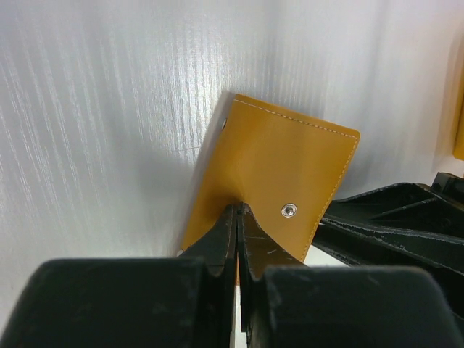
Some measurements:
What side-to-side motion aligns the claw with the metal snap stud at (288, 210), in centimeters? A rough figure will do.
right: 3
